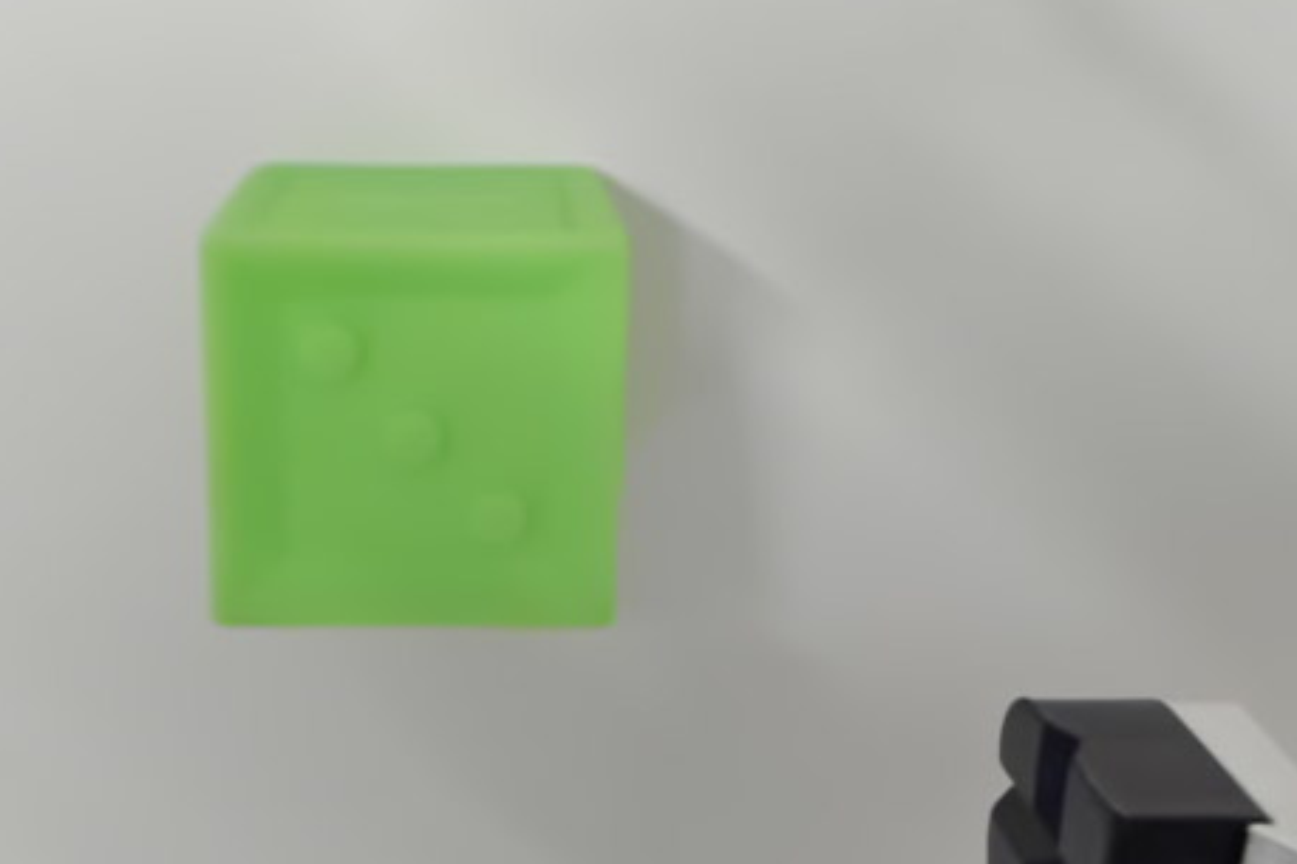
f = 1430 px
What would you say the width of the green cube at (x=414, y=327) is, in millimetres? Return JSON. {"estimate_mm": 49}
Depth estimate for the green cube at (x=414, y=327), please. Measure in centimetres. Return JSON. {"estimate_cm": 16.6}
